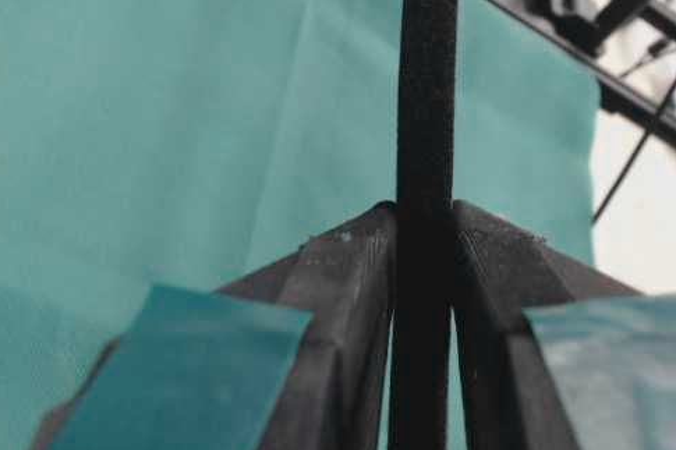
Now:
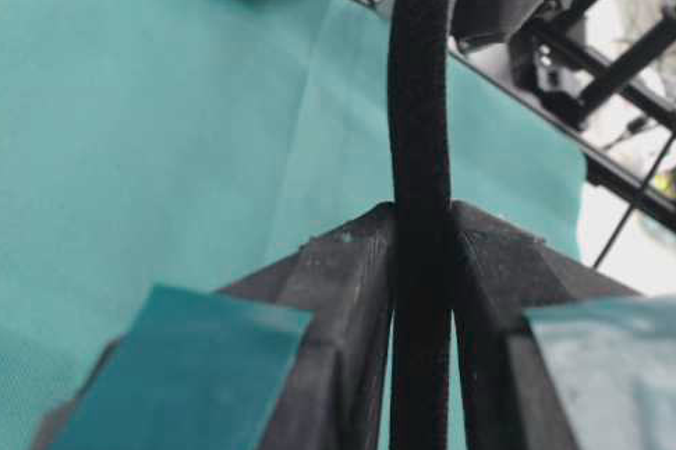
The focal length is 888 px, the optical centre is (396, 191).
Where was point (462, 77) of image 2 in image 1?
[470, 6]
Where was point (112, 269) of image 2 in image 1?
[100, 219]
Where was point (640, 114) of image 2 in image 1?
[661, 36]
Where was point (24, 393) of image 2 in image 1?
[10, 349]
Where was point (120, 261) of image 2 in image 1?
[108, 210]
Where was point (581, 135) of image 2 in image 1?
[597, 61]
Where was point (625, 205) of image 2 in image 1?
[641, 132]
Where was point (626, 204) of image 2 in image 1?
[642, 130]
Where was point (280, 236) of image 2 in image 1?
[277, 178]
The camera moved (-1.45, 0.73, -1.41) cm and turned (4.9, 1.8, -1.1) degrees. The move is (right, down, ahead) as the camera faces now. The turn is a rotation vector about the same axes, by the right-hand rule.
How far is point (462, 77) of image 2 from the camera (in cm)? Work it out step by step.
Match in image 1: (470, 6)
Lens distortion: small
Without the rotation = (470, 6) rotated by (-4.9, -1.8, 1.1) degrees = (444, 86)
Disparity in x = 444 - 462 = -18 px
Pixels from centre = 444 - 396 = 48 px
Depth = (focal length · move right - pixels from centre · move ahead) / disparity = (888 · (-1.45) - 48 · (-1.41)) / (-18) = (-1287.6 - (-67.68)) / (-18) = -1219.92 / (-18) = 67.8 cm
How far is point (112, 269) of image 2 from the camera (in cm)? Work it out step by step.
Match in image 1: (100, 219)
Lens distortion: small
Without the rotation = (100, 219) rotated by (-4.9, -1.8, 1.1) degrees = (65, 290)
Disparity in x = 65 - 112 = -47 px
Pixels from centre = 65 - 396 = -331 px
Depth = (focal length · move right - pixels from centre · move ahead) / disparity = (888 · (-1.45) - (-331) · (-1.41)) / (-47) = (-1287.6 - 466.71) / (-47) = -1754.31 / (-47) = 37.3 cm
